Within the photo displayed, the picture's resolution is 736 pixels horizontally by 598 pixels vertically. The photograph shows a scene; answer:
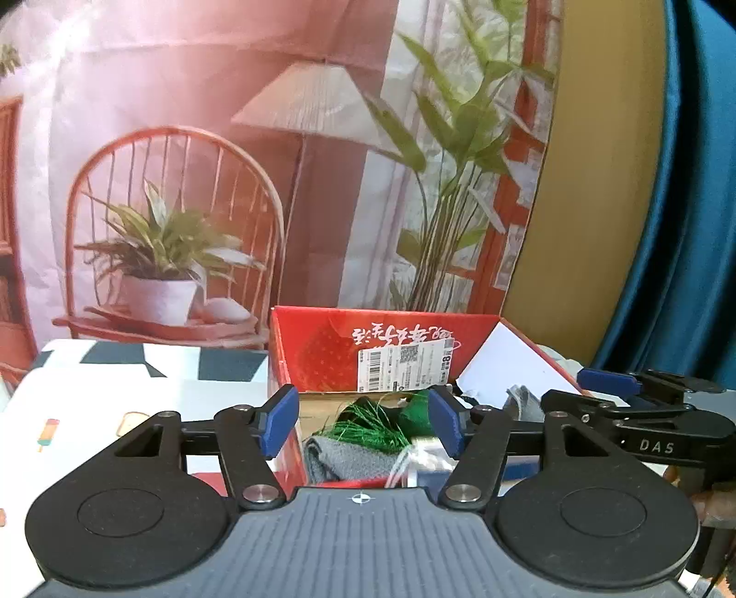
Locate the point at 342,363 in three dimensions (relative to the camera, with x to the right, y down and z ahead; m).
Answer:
(-0.019, 0.060, 0.385)

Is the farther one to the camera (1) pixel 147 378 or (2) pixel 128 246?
(2) pixel 128 246

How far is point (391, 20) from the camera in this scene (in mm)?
408

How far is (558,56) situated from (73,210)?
3.125 ft

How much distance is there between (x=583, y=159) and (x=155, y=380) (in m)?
0.85

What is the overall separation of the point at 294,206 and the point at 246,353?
239 mm

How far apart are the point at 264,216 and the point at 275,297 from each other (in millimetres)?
143

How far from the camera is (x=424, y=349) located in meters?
0.41

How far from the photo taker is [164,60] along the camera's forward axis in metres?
0.35

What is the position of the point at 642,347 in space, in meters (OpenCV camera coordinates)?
(0.632, 0.083, 0.571)

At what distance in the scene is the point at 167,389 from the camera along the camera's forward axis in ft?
1.20

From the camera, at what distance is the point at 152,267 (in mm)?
491

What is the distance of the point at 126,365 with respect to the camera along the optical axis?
1.265 ft

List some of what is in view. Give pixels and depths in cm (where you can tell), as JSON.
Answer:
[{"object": "white patterned cloth", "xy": [92, 405], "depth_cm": 30.1}, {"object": "blue curtain", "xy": [681, 230]}, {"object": "grey cloth", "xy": [341, 460]}, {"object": "green tassel", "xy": [368, 426]}, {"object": "red cardboard box", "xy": [322, 350], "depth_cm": 37.3}]

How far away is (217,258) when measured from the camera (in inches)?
20.47

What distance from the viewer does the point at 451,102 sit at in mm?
501

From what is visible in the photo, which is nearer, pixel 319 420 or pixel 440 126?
pixel 319 420

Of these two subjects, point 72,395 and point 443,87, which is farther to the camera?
point 443,87
